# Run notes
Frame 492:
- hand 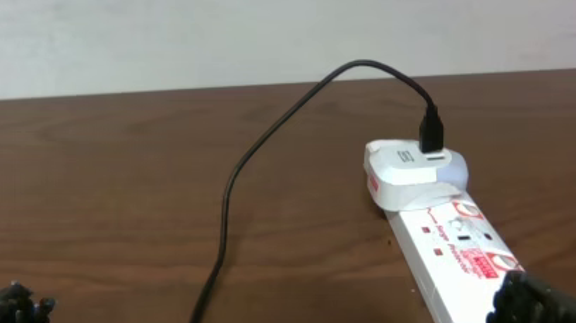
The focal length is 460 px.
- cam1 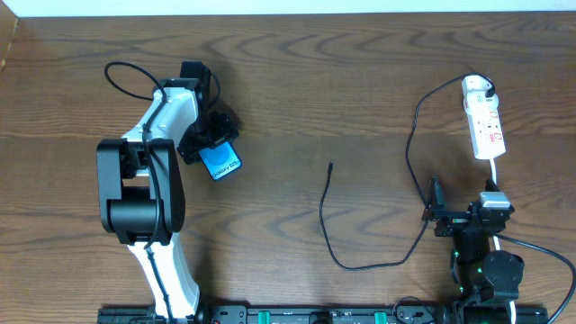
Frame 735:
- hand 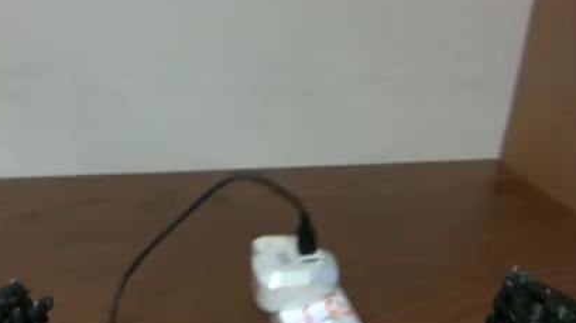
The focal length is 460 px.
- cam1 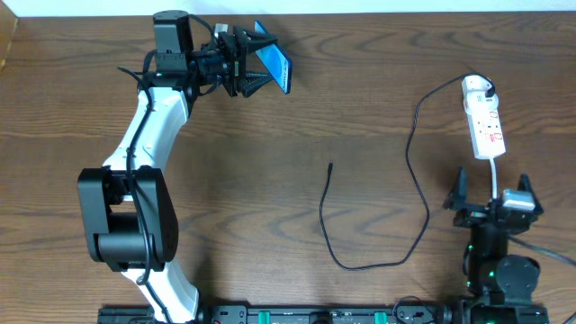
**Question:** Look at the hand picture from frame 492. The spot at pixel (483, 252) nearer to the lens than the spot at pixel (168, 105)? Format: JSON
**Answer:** {"estimate": true}

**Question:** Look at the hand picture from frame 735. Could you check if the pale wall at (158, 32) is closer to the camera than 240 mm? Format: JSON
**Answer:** {"estimate": false}

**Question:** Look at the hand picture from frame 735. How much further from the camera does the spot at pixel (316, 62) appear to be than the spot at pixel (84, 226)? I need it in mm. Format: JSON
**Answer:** {"estimate_mm": 129}

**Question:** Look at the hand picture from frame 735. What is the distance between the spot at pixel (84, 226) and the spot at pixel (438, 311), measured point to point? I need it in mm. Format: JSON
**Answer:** {"estimate_mm": 372}

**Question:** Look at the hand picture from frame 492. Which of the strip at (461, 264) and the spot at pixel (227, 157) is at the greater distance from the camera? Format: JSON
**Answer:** {"estimate": "spot at pixel (227, 157)"}

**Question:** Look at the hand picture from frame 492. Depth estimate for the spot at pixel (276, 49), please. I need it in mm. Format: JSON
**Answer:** {"estimate_mm": 593}

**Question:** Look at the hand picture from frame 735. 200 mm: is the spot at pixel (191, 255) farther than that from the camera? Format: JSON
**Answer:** {"estimate": true}

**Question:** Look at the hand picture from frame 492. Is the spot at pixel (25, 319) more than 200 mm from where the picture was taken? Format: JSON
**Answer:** {"estimate": false}

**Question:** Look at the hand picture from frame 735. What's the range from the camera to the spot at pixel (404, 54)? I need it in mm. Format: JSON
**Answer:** {"estimate_mm": 652}

